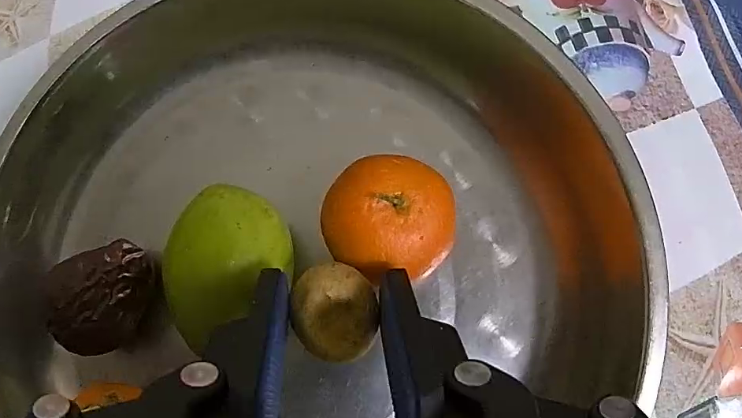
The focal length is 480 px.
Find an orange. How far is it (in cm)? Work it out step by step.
Pixel: (389, 214)
Edge pixels: (320, 218), (454, 218)
Span in the image = 454 − 320 = 134 px
Real span ≈ 3.6 cm
Distance = focal length × real span ÷ span in the image = 480 × 3.6 ÷ 134 = 12.9 cm
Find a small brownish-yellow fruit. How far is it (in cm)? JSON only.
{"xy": [332, 299], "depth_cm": 11.4}
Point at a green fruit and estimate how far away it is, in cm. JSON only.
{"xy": [227, 235], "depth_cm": 12.9}
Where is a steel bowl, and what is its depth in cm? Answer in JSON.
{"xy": [257, 71], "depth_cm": 17.6}
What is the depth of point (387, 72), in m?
0.167
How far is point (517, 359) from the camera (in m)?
0.133
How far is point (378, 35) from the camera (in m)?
0.164
